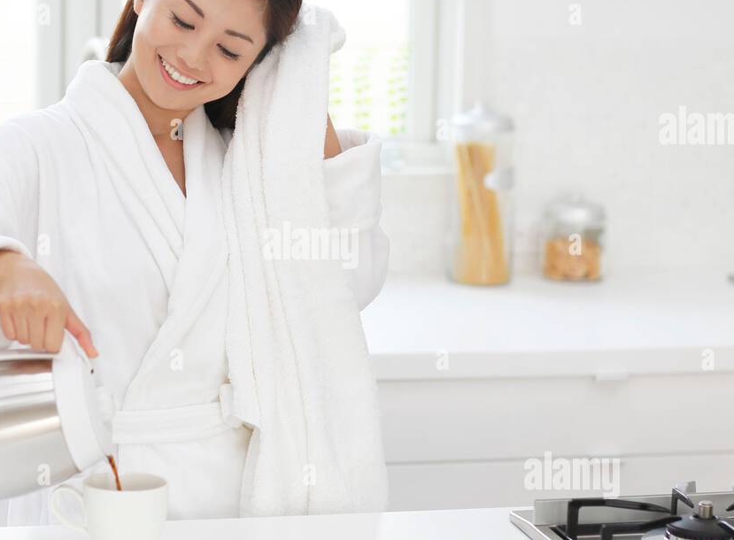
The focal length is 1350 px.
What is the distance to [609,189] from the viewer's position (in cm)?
301

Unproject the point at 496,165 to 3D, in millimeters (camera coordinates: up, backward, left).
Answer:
(218, -2837, -270)

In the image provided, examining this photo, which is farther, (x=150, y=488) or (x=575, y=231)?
(x=575, y=231)

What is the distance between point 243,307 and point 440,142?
147cm

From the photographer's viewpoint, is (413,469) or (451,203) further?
(451,203)

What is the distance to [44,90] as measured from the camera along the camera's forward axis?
2.84 meters

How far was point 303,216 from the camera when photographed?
5.41 ft

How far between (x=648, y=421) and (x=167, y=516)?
3.54ft

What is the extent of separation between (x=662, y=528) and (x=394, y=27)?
71.6 inches

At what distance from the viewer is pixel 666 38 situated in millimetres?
2974

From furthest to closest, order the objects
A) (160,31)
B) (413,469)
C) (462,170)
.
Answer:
(462,170), (413,469), (160,31)

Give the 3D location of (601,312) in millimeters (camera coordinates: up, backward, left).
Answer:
(-84, -2634, -455)

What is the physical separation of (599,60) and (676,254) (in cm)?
48

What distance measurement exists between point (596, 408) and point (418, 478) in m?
0.34

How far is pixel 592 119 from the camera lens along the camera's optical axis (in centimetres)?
297

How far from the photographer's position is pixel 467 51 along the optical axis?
2.89 meters

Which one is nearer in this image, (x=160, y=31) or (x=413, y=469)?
(x=160, y=31)

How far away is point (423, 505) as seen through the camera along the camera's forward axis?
234 cm

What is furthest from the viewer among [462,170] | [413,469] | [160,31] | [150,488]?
[462,170]

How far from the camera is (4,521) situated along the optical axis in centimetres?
216

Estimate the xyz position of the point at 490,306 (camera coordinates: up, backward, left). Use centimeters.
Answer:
(-7, -265, -24)

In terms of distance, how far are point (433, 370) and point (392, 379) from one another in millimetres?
70

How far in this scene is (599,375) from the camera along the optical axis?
2361 mm
